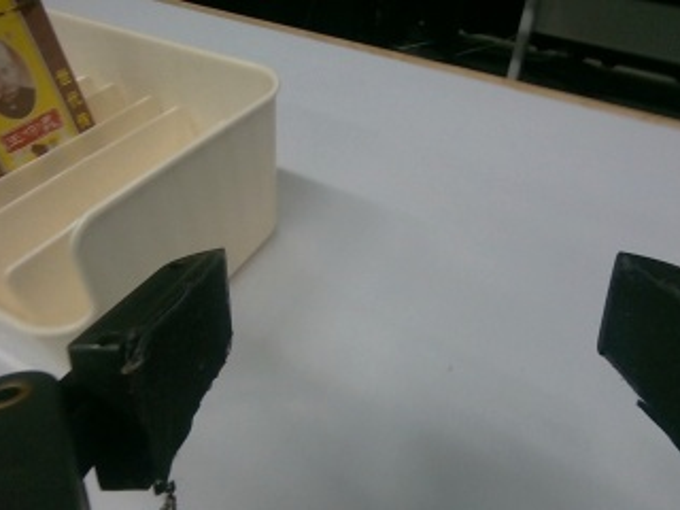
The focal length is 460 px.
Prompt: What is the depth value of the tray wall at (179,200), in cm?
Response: The depth is 18.0cm.

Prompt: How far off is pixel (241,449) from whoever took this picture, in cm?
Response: Pixel (241,449) sits about 18.7cm away.

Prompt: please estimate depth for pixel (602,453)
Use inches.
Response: 7.1in.

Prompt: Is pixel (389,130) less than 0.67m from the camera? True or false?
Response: True.

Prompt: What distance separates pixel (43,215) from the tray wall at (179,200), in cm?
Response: About 6.9cm.

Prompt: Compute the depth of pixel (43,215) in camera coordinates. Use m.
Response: I'd estimate 0.203m.

